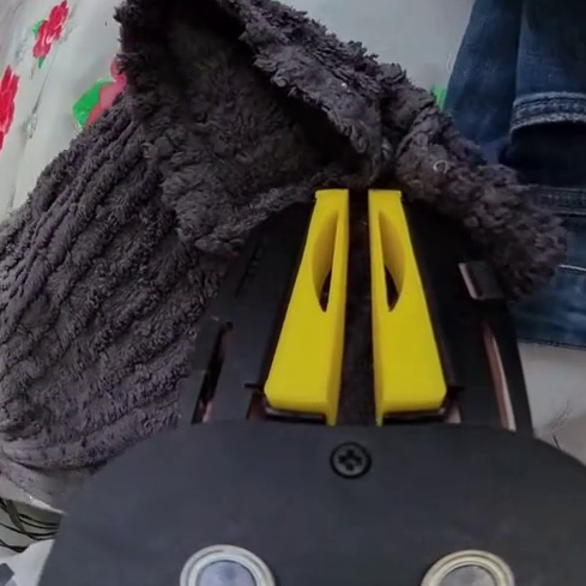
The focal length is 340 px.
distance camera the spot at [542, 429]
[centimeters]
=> Approximately 20.5 cm.
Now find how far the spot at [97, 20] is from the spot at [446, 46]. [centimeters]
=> approx 38.2 cm
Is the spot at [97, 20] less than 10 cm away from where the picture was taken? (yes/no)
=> No.
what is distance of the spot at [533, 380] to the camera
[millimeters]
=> The camera is 193 mm from the spot at [533, 380].
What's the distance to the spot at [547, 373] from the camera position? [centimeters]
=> It's 18.9 cm away.
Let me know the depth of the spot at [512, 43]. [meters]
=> It's 0.126 m away.
